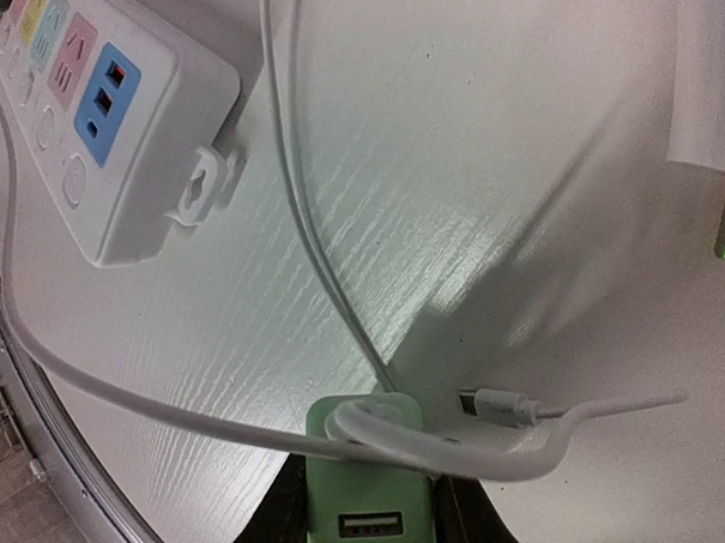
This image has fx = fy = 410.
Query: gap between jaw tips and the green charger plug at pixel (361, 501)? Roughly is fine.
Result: about 0.02 meters
